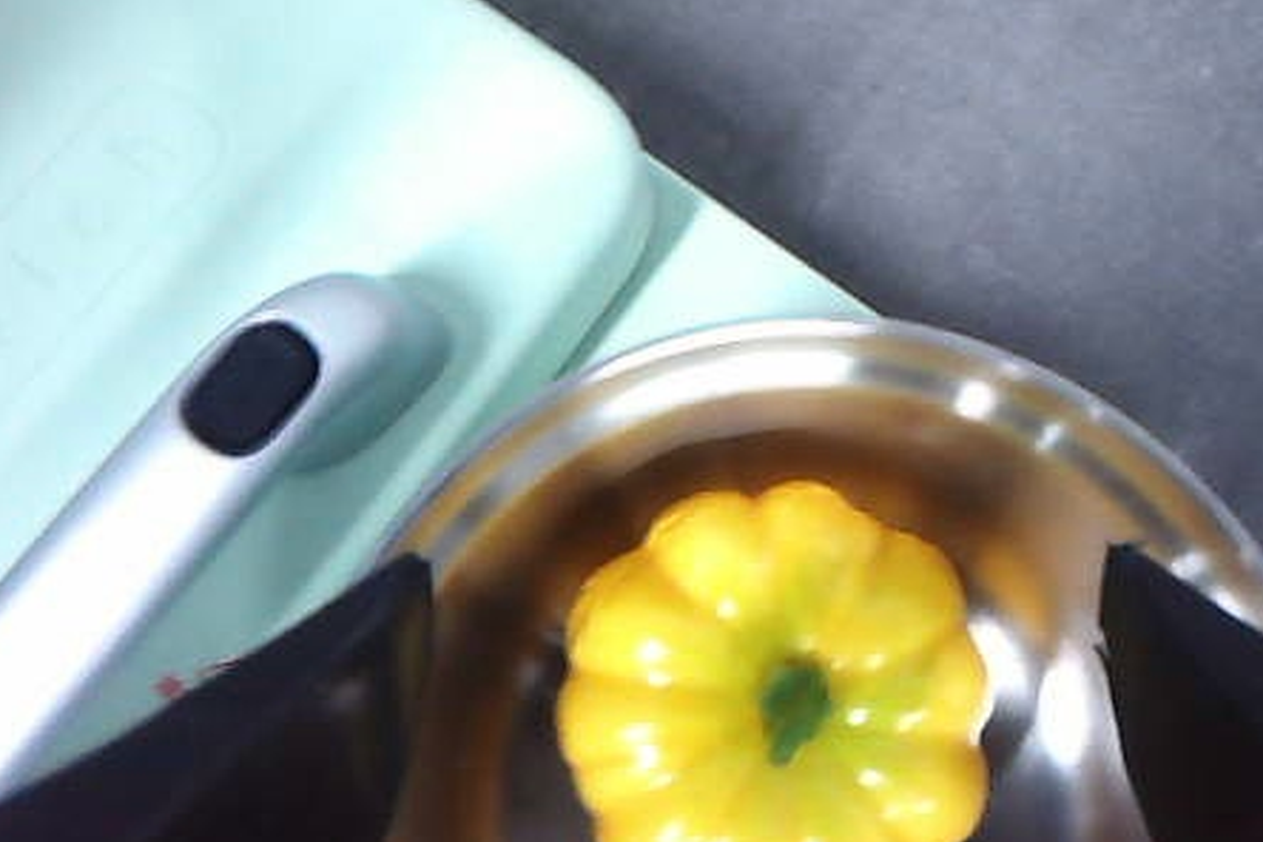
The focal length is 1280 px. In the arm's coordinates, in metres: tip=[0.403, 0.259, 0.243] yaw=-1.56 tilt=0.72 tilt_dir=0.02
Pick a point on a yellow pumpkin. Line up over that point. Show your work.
Yellow pumpkin: at (775, 712)
Where the gripper would land: (766, 661)
Offset right in the picture ≈ 0.001 m
Offset up in the picture ≈ -0.008 m
Picture right, in the arm's axes = (cos(yaw), sin(yaw)) = (cos(-1.56), sin(-1.56)) = (0.011, -1.000)
Picture up, in the arm's axes = (-sin(yaw), cos(yaw)) = (1.000, 0.011)
Move = offset right × picture right + offset up × picture up = 0.001 × (0.011, -1.000) + (-0.008) × (1.000, 0.011) = (-0.008, -0.001) m
Target = tip + move = (0.403, 0.259) + (-0.008, -0.001) = (0.395, 0.258) m
Length of the move = √((-0.008)² + (-0.001)²) = 0.008 m
Already lined up (within 0.02 m)? 0.008 < 0.02, so yes
